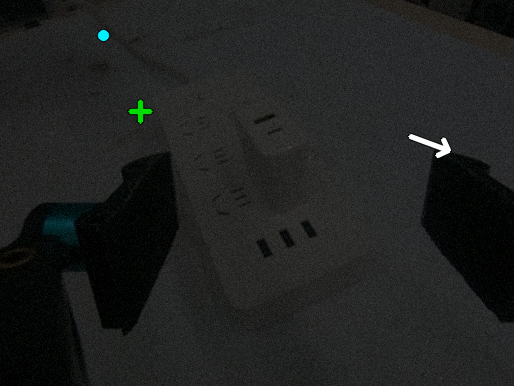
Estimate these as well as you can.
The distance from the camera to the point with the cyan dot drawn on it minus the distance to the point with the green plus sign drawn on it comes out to 4.6 in.
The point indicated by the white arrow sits 10.6 in from the camera.
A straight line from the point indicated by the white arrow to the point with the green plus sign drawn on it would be 11.0 in long.
